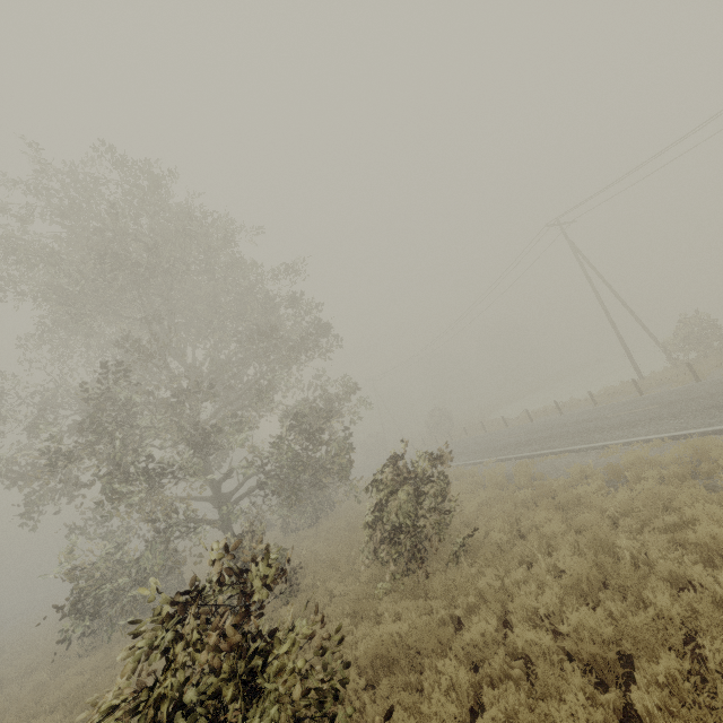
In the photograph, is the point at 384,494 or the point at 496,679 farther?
the point at 384,494

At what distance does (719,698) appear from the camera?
126 inches

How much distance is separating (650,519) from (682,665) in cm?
339

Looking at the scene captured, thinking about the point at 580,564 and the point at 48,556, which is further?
the point at 48,556

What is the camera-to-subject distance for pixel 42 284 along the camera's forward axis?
1429cm

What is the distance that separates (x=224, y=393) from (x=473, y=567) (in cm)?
1605

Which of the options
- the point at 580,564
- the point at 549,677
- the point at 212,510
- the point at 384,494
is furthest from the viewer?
the point at 212,510

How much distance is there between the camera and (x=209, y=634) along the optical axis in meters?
3.41

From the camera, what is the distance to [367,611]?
796 centimetres

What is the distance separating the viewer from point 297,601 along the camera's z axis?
10297 mm

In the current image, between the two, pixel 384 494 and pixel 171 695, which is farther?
pixel 384 494

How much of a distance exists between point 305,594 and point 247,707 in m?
7.56

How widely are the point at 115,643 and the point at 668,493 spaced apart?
19.7 meters

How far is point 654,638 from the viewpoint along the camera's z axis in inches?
177

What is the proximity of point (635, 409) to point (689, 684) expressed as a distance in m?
14.5

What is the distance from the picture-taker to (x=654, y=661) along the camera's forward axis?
421 cm

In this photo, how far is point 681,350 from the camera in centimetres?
2084

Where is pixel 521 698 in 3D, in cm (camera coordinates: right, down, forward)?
(195, 411, 441)

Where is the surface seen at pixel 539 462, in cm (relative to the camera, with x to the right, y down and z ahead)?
(729, 414, 1481)

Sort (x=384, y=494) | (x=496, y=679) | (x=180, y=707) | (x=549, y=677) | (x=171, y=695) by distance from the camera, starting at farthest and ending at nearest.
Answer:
(x=384, y=494), (x=496, y=679), (x=549, y=677), (x=180, y=707), (x=171, y=695)
